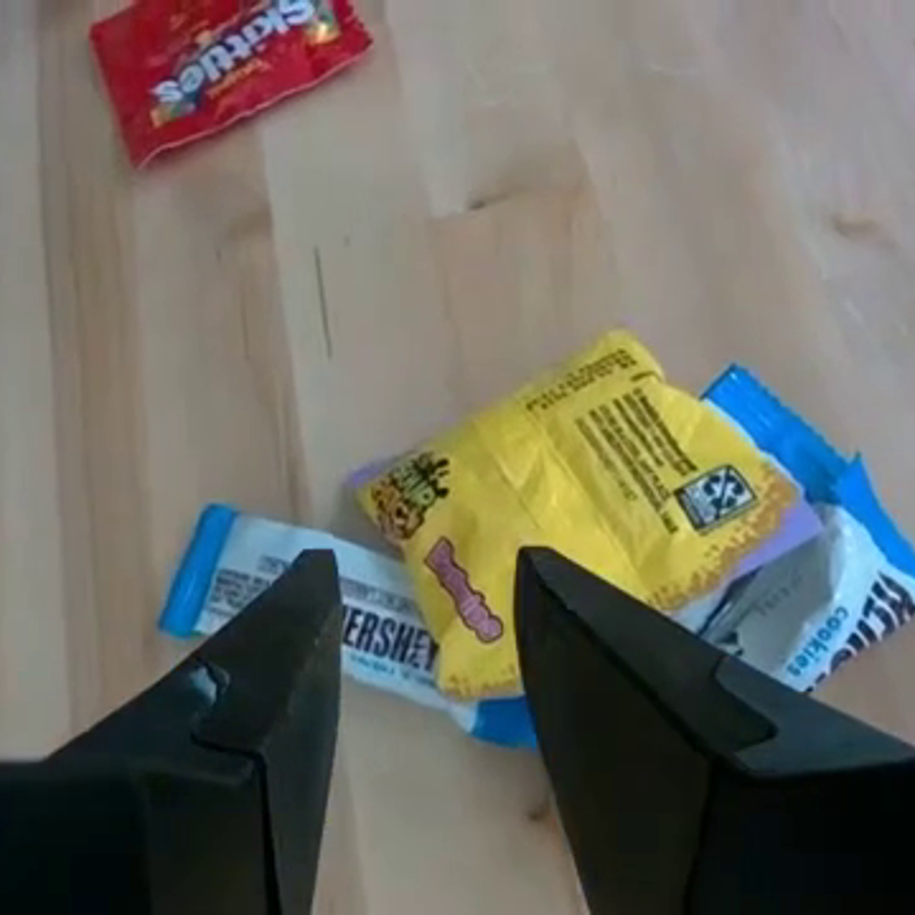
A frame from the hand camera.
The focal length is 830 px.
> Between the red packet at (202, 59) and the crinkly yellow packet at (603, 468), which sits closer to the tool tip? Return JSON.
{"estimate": "crinkly yellow packet"}
